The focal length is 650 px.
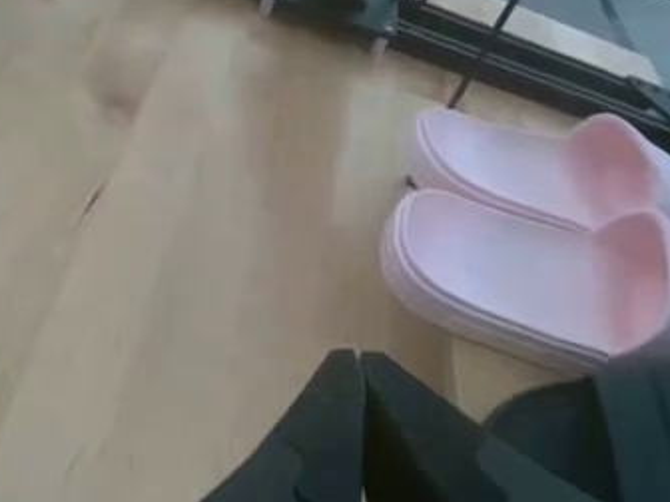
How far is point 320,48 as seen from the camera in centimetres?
56.8

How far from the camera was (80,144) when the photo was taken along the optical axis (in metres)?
0.404

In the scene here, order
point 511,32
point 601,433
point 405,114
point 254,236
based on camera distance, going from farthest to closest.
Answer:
1. point 511,32
2. point 405,114
3. point 254,236
4. point 601,433

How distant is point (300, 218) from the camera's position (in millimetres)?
430

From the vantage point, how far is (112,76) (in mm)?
455

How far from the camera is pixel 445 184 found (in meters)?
0.400

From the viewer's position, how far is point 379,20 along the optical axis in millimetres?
590

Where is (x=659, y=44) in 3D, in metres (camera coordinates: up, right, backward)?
(0.916, 1.437, -3.057)

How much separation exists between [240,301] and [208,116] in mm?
159

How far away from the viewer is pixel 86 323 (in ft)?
1.074

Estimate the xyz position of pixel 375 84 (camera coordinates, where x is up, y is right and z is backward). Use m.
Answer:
(0.140, 0.033, -0.563)

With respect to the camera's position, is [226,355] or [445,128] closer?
[226,355]

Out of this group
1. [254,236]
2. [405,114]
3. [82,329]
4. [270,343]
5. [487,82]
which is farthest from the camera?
[487,82]

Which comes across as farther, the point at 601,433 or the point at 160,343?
the point at 160,343

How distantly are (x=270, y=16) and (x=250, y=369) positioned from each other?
13.83 inches

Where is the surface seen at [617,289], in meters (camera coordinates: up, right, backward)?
(-0.022, 0.157, -0.376)

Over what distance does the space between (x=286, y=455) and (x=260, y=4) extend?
566 mm

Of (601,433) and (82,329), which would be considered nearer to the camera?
(601,433)

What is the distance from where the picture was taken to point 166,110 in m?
0.452

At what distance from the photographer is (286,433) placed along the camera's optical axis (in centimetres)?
7.4

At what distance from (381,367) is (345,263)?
32.0cm

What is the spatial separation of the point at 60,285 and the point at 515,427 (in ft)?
0.780
